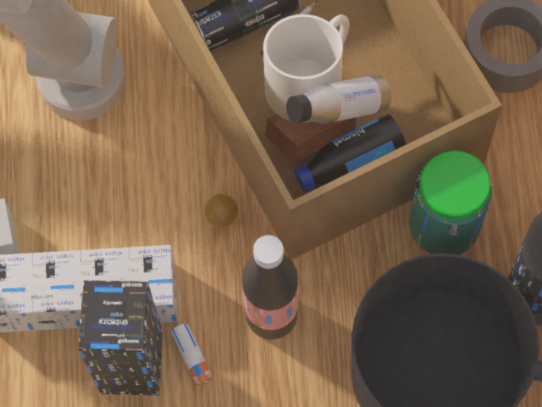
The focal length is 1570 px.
Operator: The surface at column 401, row 130 is how far from the camera, in m?
Robot: About 1.88 metres
Operator: I'd like the distance from the camera to the surface at column 108, row 225. Answer in m.
Robot: About 1.84 metres
Operator: What is the depth value of the bottle at column 270, row 290, in m?
Robot: About 1.64 metres
Operator: In this photo, does the battery at column 191, row 354 lie less than 0.7 metres from the point the shot was taken from? Return a boolean.
Robot: False
Operator: how far between the battery at column 191, row 354 and the jar at column 450, row 203
Answer in m.
Robot: About 0.34 metres
Operator: How far off is the jar at column 450, row 203 from whoever took this picture, in m?
Robot: About 1.70 metres
